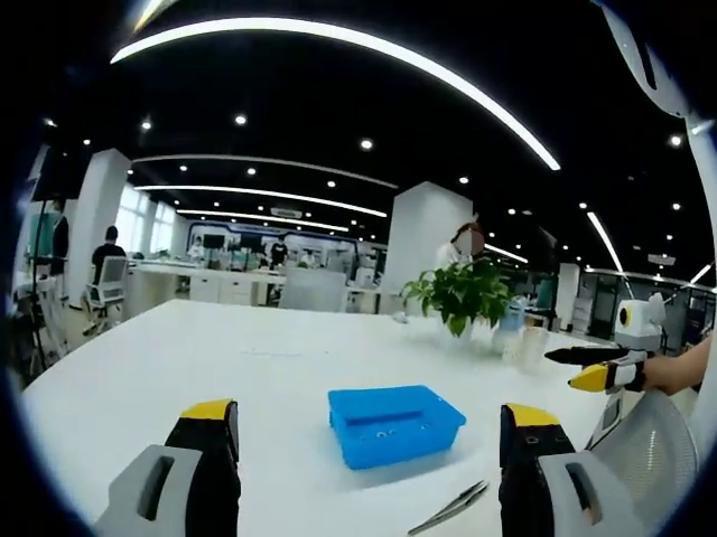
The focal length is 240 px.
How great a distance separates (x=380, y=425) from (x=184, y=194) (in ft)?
19.818

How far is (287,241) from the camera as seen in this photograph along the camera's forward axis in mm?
4809

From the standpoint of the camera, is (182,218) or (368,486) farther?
(182,218)

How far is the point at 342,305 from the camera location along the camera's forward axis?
174.4 centimetres

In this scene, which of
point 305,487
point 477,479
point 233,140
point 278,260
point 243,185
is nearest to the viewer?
point 305,487

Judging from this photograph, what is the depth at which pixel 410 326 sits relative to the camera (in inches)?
43.79

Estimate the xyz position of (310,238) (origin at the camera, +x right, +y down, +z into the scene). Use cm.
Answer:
(-129.9, -116.8, 495.9)

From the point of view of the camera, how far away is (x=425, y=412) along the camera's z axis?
356mm

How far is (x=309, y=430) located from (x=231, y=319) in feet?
2.125

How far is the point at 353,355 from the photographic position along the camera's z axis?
632 mm

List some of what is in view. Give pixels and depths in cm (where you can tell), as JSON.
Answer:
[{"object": "tweezers", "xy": [448, 509]}, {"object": "container", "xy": [394, 423], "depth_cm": 33.2}]

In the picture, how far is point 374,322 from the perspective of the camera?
1098 millimetres

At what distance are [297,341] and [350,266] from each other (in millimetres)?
4454

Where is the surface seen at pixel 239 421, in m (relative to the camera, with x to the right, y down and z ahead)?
(-0.189, 0.186, 0.265)

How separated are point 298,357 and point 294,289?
1173mm

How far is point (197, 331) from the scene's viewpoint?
1.831 ft

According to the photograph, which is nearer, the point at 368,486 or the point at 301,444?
the point at 368,486

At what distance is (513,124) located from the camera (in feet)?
4.058
